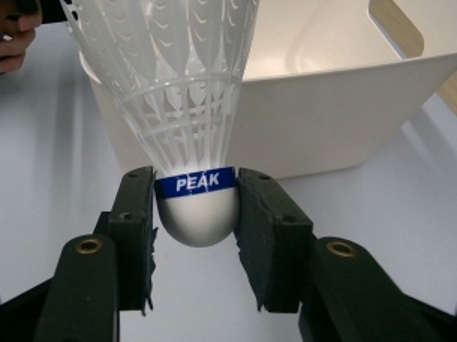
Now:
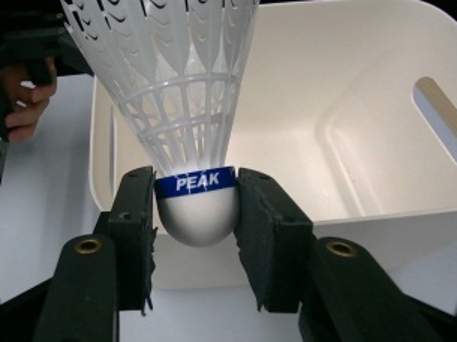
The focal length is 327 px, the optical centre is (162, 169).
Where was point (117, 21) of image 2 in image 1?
moved
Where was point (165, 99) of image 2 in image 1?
moved
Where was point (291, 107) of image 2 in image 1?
[262, 37]
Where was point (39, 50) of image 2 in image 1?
out of view
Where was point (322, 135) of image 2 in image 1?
[292, 65]
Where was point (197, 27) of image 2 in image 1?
moved
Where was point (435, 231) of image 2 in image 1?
[380, 102]
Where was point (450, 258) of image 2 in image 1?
[403, 160]
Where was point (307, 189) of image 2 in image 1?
hidden
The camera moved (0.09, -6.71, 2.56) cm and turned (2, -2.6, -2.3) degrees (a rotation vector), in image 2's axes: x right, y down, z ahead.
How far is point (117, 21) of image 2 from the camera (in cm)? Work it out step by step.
Match in image 1: it moved, so can't triangulate
Depth: about 8.2 cm
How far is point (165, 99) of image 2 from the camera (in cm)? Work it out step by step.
Match in image 1: it moved, so can't triangulate
Depth: about 8.9 cm
